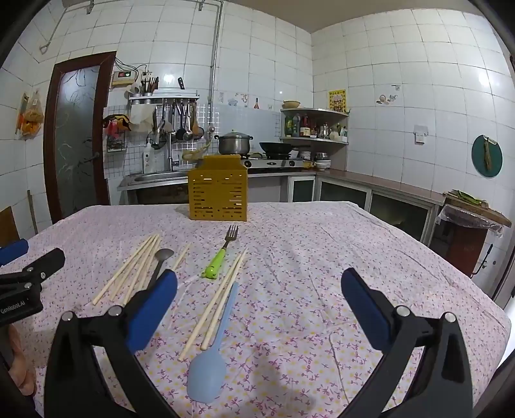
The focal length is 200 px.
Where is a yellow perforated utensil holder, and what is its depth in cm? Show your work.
Position in the image: (217, 186)
Edge pixels: (188, 188), (247, 188)
Span in pixels = 247 - 188 = 59 px
True span: about 15.1 cm
Depth = focal length * true span / span in pixels = 200 * 15.1 / 59 = 51.2 cm
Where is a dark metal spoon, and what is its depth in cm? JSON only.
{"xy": [161, 254], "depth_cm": 31.8}
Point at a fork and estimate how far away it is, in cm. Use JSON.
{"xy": [211, 272], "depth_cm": 27.4}
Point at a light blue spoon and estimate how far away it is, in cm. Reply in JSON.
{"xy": [206, 373], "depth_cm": 12.6}
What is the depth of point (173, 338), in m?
0.162
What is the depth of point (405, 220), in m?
1.098
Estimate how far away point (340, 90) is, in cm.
182.2
